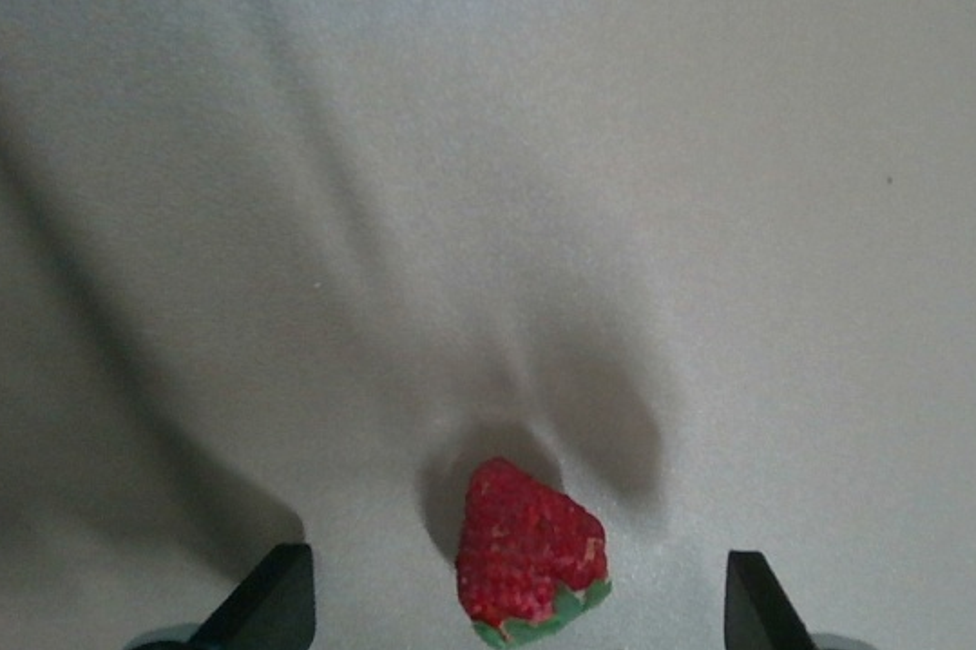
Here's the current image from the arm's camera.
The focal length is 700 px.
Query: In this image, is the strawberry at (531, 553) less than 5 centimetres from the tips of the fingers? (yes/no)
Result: Yes.
